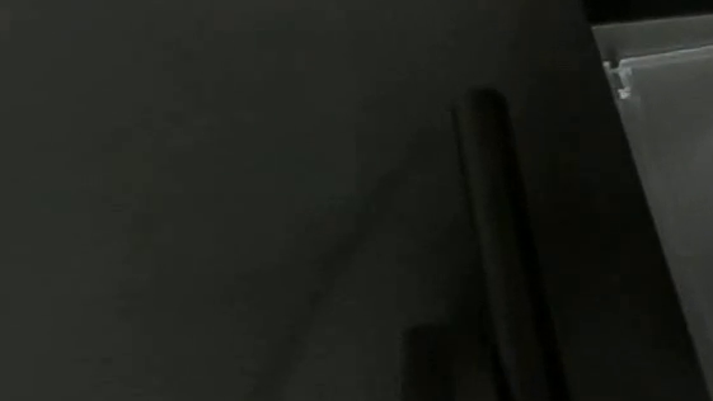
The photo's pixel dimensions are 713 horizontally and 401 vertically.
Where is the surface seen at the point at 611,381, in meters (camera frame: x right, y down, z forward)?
(0.048, 0.034, 0.170)

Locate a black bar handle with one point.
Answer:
(500, 246)

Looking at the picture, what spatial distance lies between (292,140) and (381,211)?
0.033m

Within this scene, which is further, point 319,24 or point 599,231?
point 319,24

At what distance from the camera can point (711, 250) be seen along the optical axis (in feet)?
1.002

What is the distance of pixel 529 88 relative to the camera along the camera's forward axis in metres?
0.225

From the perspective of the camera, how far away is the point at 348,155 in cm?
22.4

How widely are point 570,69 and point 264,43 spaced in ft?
0.265

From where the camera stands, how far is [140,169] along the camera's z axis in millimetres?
234

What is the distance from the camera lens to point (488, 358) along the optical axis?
15.7 cm

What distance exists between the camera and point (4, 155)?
245 millimetres

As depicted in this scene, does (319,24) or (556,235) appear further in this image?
(319,24)

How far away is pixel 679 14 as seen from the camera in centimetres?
30.6

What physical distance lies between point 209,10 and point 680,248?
6.64 inches

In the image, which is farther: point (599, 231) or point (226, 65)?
point (226, 65)

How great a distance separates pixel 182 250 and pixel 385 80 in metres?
0.066

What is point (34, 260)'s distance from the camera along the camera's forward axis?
0.223 metres

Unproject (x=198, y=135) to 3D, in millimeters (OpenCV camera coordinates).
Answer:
(-39, -16, 238)
